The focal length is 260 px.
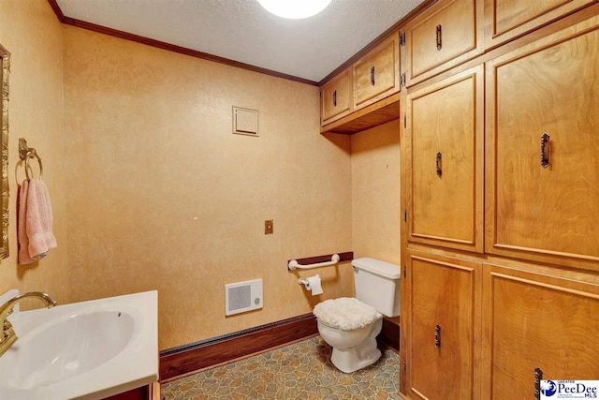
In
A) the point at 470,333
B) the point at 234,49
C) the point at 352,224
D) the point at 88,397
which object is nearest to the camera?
the point at 88,397

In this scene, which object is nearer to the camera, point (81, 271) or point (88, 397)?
point (88, 397)

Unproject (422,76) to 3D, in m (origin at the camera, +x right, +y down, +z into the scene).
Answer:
(0.70, -0.71, 1.49)

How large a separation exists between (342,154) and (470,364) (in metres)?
1.87

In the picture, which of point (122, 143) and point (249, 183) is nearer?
point (122, 143)

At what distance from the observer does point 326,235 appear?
2.51 metres

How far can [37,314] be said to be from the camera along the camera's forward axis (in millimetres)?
1110

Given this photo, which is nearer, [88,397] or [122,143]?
[88,397]

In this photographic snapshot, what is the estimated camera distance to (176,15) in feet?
5.12

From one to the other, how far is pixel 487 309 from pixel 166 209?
201 cm

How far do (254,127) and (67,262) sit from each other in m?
1.55

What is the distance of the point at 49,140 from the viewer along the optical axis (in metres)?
1.40

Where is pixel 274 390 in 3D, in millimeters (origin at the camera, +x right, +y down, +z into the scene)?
(-166, 1274, 1745)

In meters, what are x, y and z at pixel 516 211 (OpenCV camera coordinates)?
(0.95, 0.05, 1.14)

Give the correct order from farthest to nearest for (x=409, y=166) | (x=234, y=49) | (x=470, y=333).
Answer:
(x=234, y=49)
(x=409, y=166)
(x=470, y=333)

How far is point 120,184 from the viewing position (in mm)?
1732

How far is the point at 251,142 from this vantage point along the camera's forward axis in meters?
2.16

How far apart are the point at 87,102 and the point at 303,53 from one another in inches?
58.7

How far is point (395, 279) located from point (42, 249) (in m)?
2.05

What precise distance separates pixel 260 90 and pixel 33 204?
165cm

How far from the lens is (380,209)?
90.4 inches

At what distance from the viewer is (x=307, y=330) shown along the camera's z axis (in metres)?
2.38

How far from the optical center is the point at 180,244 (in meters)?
1.91
